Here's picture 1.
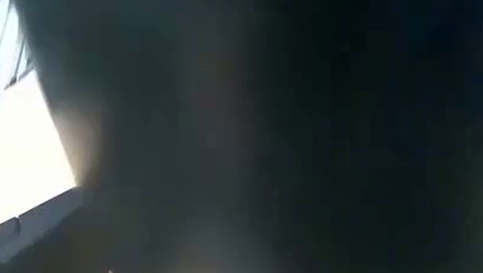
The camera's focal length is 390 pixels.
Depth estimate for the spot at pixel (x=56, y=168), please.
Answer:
7.8 in
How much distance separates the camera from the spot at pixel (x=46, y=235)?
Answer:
2.6 in
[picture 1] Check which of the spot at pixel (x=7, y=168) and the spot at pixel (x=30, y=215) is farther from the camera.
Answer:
the spot at pixel (x=7, y=168)
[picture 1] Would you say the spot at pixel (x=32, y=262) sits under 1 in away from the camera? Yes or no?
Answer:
no
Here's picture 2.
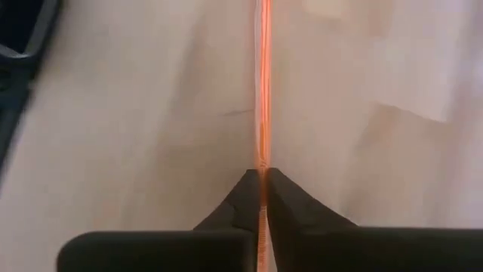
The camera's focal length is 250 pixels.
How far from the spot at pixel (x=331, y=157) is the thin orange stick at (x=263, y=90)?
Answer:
1.8 in
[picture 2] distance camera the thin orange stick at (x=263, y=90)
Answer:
4.5 in
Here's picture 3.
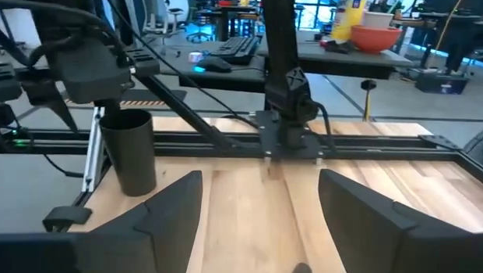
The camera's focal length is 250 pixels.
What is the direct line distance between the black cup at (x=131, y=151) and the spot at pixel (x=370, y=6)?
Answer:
39.1 in
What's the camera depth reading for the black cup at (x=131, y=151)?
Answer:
14.5 in
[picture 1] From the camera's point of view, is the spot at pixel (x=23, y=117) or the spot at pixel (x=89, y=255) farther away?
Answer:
the spot at pixel (x=23, y=117)
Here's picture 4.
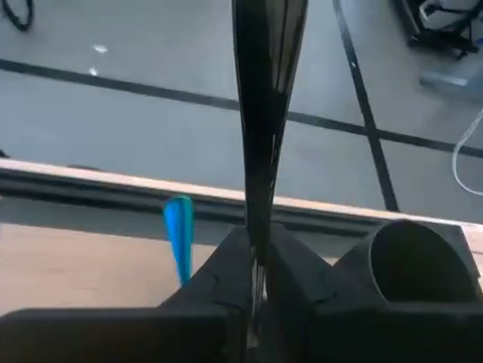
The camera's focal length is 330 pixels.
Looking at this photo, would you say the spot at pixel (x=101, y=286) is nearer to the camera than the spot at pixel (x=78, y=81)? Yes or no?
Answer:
yes
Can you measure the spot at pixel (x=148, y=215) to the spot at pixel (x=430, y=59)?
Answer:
98.1 in
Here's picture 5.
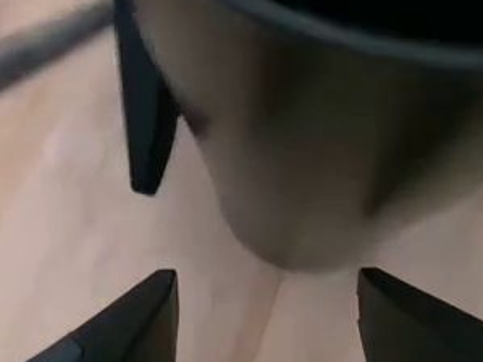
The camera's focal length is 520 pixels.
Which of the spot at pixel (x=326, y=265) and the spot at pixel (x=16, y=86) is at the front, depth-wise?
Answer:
the spot at pixel (x=326, y=265)
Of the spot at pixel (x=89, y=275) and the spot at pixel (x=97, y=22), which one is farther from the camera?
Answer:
the spot at pixel (x=97, y=22)
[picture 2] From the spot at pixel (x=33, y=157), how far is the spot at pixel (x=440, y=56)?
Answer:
7.9 in
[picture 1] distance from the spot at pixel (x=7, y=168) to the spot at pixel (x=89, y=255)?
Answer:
5.6 in
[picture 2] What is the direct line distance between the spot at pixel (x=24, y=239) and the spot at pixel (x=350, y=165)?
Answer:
5.7 in
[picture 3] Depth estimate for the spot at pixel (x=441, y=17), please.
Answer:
145.3 in
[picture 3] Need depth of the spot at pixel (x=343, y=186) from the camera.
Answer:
3.4 in
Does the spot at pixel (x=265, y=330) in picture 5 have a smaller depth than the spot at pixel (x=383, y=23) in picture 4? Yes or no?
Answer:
yes
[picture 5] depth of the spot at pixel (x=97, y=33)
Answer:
7.7 in
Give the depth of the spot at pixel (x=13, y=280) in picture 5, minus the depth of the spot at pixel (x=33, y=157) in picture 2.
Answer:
2.5 in
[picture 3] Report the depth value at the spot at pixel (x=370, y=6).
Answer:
36.9 in
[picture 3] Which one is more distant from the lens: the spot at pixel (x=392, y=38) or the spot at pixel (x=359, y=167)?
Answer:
the spot at pixel (x=392, y=38)
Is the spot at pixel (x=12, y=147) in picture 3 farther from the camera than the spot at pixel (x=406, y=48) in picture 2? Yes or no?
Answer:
yes
